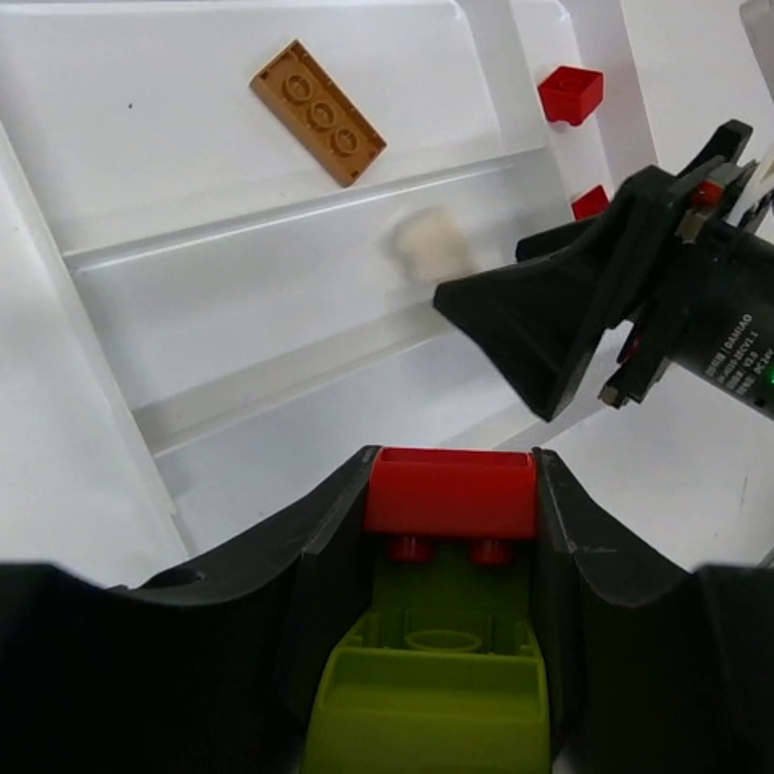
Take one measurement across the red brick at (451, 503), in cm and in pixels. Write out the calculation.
Actual span ≈ 1.8 cm
Opposite edges: (450, 537), (453, 449)
Span in pixels = √((453 − 450)² + (537 − 449)²) = 88 px
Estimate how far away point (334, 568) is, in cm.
9.4
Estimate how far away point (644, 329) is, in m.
0.238
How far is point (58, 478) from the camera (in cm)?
24.9
